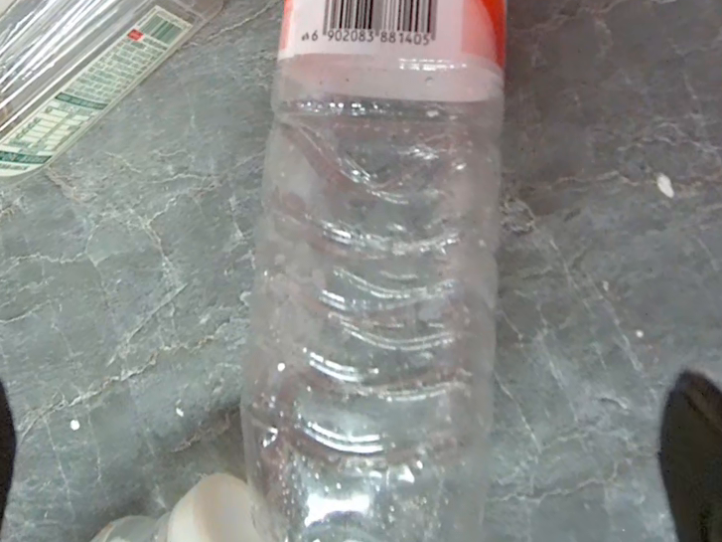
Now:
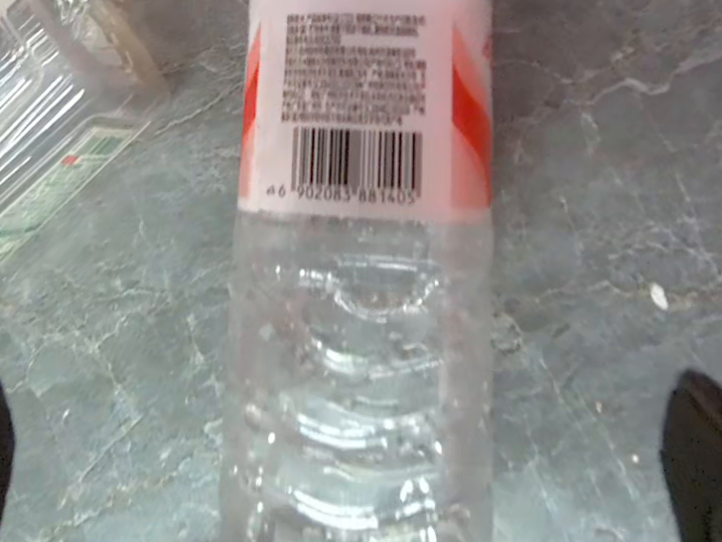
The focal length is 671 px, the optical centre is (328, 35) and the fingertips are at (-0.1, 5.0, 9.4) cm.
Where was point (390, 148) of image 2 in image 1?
out of view
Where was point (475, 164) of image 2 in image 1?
[486, 23]
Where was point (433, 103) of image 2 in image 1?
out of view
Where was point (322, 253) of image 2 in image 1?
[348, 102]
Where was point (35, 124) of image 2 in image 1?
out of view
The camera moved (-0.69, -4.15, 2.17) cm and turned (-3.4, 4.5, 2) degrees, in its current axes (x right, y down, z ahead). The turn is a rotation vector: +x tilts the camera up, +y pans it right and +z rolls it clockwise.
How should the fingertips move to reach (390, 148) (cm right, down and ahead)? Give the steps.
Same point in image 1: out of view, so can't triangulate
Estimated depth ≈ 14.3 cm
Right of the camera = (x − centre x) × depth ÷ focal length = (390 − 328) × 14.3 ÷ 671 = 1.3 cm
Down from the camera = (y − centre y) × depth ÷ focal length = (148 − 35) × 14.3 ÷ 671 = 2.4 cm
Offset = (right, down, depth) − fingertips = (1.3, 2.4, 14.3) − (-0.1, 5.0, 9.4) = (1.4, -2.6, 4.9) cm
Between the fingers? no
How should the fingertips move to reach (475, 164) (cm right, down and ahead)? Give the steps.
Same point in image 1: (486, 23)
Lens distortion: small
Corrected for the turn = (486, 23) rotated by (3.4, -4.5, -2) degrees = (430, -21)
Disparity in y = -21 − 164 = -185 px
Pixels from centre = -21 − 35 = -56 px
Depth = (focal length × move down − pixels from centre × move ahead) ÷ disparity = (671 × (-4.15) − (-56) × 2.17) ÷ (-185) = (-2784.65 − (-121.52)) ÷ (-185) = -2663.13 ÷ (-185) = 14.4 cm
Right of the camera ≈ 3.2 cm
Down from the camera ≈ 2.6 cm
Offset = (right, down, depth) − fingertips = (3.2, 2.6, 14.4) − (-0.1, 5.0, 9.4) = (3.3, -2.4, 5.0) cm
Between the fingers? no
